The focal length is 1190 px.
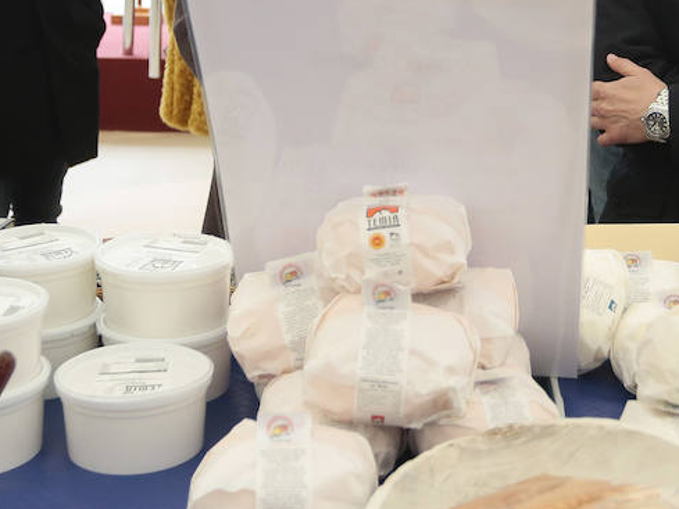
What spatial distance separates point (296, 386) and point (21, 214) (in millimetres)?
2867

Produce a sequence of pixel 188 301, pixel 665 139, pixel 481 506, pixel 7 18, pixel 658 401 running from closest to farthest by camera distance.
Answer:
1. pixel 481 506
2. pixel 658 401
3. pixel 188 301
4. pixel 665 139
5. pixel 7 18

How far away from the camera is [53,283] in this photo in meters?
1.49

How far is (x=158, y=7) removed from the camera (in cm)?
553

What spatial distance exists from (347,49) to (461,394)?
38 centimetres

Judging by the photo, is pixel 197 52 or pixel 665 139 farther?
pixel 665 139

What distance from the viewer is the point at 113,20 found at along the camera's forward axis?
8447mm

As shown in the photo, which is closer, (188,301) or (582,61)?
(582,61)

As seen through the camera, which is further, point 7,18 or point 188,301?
point 7,18

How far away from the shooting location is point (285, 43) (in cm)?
124

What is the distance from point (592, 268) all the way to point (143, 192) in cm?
412

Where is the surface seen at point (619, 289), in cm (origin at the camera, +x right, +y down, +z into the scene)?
(34, 4, 143)

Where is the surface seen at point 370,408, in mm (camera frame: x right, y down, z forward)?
(31, 139, 1102)

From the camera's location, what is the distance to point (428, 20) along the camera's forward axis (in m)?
1.20

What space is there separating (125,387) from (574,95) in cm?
55

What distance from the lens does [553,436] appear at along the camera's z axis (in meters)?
1.06

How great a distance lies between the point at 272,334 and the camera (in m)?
1.28

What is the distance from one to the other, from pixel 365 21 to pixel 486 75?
134mm

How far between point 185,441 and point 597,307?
1.62 ft

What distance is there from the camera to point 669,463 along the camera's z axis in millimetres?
1001

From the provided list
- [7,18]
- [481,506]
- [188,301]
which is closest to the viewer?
[481,506]

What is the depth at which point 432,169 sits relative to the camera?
1278 millimetres

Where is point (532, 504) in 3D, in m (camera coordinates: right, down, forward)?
(0.15, 0.19, 0.91)
